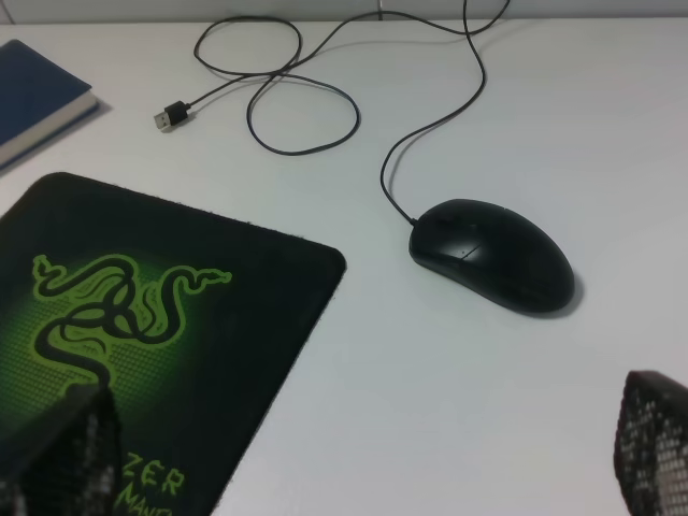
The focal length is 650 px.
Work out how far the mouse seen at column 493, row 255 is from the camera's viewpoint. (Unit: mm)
414 mm
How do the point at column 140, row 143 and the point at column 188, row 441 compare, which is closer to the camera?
The point at column 188, row 441
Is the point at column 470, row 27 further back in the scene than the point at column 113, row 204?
Yes
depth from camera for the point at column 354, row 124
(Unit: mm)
553 mm
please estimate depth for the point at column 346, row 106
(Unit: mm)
569 mm
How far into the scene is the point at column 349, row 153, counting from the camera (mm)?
532 mm
